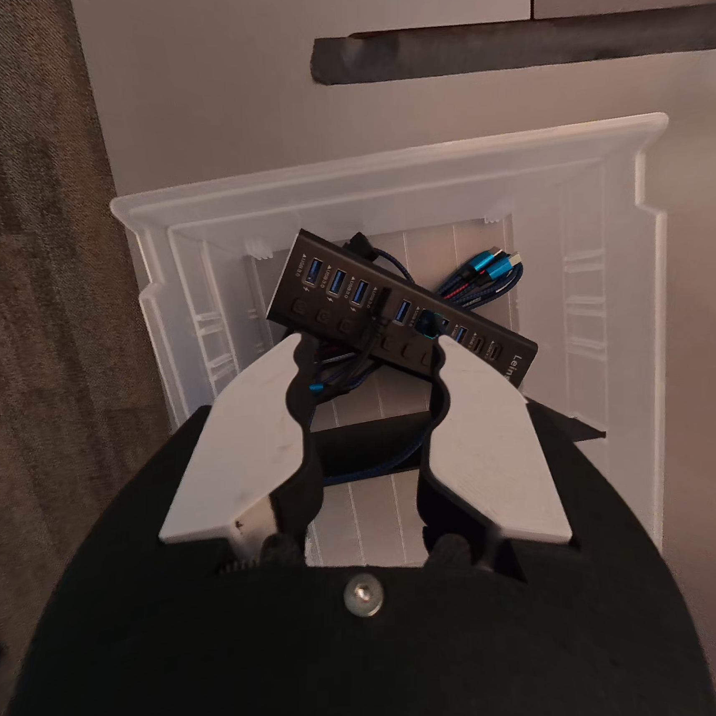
farther target (the spot at pixel (244, 499), the spot at pixel (510, 44)):
The spot at pixel (510, 44).
depth to the spot at pixel (643, 394):
5.9 inches.
depth of the spot at pixel (590, 96):
8.3 inches.
sensor-to-spot at pixel (36, 466) distance:
41.5 inches.
the spot at pixel (277, 14) vs the spot at pixel (496, 553) nearer camera:
The spot at pixel (496, 553).
